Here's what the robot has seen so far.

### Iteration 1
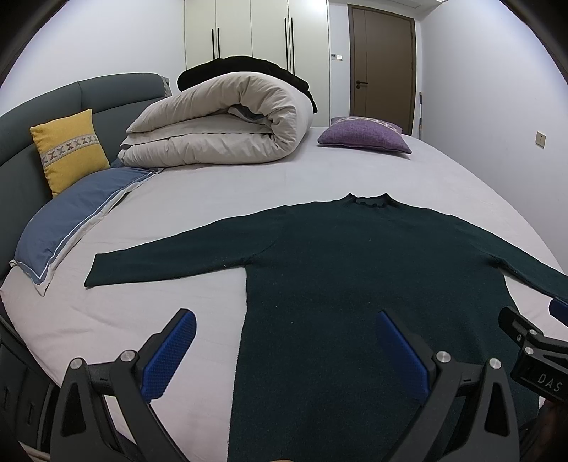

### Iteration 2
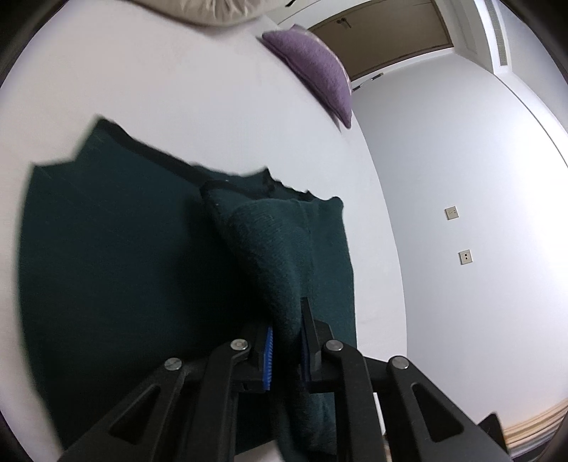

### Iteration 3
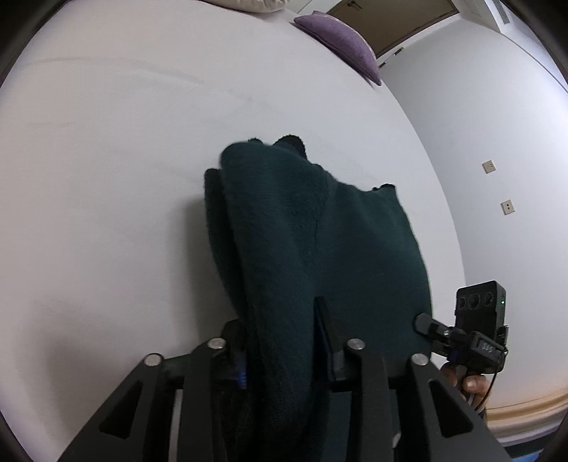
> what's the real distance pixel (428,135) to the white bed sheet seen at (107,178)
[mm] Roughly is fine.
2023
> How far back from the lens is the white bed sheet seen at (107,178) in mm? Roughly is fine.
99
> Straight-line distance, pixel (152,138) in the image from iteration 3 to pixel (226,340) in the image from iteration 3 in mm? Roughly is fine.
144
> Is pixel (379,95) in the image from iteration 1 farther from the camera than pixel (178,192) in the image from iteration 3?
yes
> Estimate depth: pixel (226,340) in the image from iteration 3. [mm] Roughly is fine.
84
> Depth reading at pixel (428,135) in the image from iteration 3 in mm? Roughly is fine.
1351
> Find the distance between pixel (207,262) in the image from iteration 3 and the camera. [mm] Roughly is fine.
128
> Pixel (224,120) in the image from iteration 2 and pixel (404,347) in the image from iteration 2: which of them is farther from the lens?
pixel (404,347) in the image from iteration 2
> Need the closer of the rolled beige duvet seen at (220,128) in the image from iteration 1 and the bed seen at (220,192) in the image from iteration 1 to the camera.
bed
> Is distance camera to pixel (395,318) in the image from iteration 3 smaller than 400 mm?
yes
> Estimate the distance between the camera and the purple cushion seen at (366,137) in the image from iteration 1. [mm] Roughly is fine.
799
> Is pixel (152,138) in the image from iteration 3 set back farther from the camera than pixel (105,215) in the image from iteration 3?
yes
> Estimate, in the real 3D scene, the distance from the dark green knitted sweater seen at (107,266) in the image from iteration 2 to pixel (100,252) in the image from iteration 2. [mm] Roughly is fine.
10
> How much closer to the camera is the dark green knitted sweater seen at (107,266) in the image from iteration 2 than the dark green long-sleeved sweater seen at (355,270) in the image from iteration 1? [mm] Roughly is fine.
200
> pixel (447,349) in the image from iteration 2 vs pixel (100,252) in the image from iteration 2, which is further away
pixel (447,349) in the image from iteration 2
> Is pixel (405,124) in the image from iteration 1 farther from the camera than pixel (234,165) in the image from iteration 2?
yes
